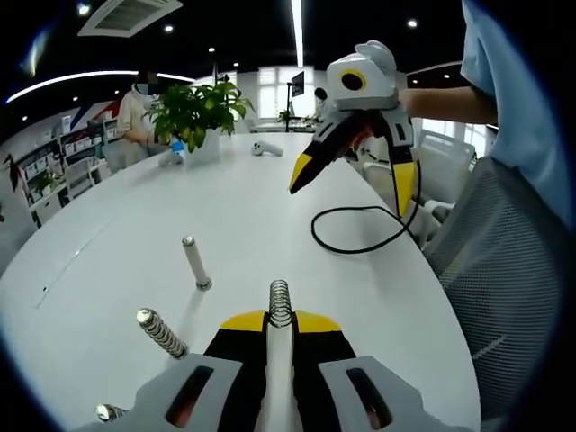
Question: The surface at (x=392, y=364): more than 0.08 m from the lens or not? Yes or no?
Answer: yes

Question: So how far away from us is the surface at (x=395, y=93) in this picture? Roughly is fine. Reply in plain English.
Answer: The distance from the camera to the surface at (x=395, y=93) is 14 cm.

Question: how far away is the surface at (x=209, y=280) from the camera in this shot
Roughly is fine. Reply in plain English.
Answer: Measured from the camera, the surface at (x=209, y=280) is 18 cm away.

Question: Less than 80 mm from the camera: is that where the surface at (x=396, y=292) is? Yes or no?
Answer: no

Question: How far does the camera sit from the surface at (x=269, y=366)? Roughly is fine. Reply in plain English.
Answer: The surface at (x=269, y=366) lies at roughly 11 cm from the camera.

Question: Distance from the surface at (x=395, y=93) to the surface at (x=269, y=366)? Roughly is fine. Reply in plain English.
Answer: Measured in 3D, the distance from the surface at (x=269, y=366) to the surface at (x=395, y=93) is 28 cm.

